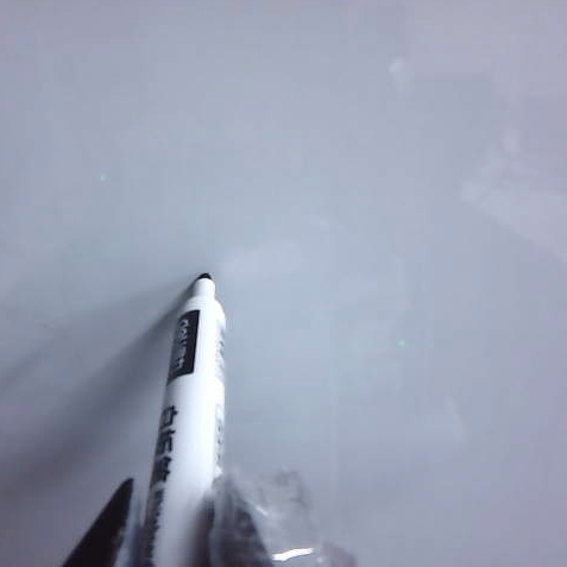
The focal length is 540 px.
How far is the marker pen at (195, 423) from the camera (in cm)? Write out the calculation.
Physical size ≈ 1.4 cm
Opposite edges: (160, 418), (222, 427)
Apparent size = √((222 - 160)² + (427 - 418)²) = 63 px
Depth = focal length × physical size / apparent size = 540 × 1.4 / 63 = 12.0 cm
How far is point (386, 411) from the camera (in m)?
0.19
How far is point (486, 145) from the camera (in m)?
0.16
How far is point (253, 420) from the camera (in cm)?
20.0
